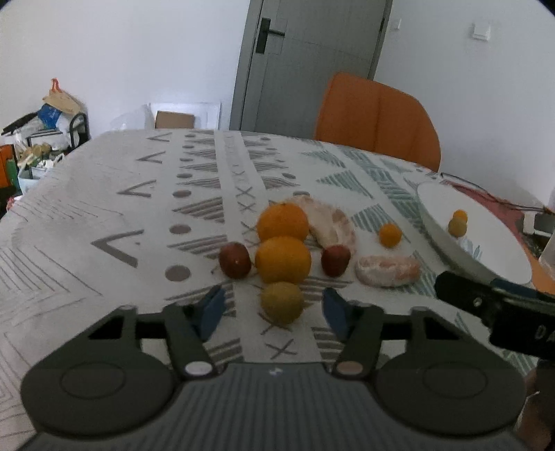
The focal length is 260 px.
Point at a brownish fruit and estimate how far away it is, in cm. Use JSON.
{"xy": [234, 259], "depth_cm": 17.5}
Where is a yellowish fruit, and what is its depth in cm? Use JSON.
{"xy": [282, 259], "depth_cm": 17.2}
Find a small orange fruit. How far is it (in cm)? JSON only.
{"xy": [390, 233], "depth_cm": 24.4}
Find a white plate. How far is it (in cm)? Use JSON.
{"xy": [488, 252], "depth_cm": 28.0}
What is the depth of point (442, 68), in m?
0.876
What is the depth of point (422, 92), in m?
1.052
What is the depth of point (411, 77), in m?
1.114
